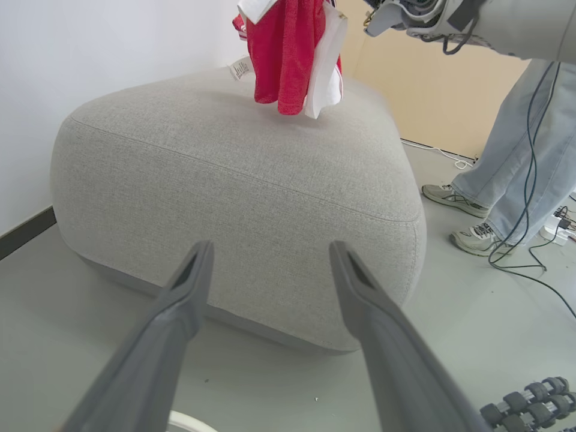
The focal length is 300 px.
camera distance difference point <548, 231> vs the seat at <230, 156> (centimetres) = 83.9
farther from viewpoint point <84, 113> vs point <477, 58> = point <477, 58>
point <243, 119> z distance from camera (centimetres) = 41.7
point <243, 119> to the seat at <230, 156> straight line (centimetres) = 8.8
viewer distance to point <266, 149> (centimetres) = 37.4
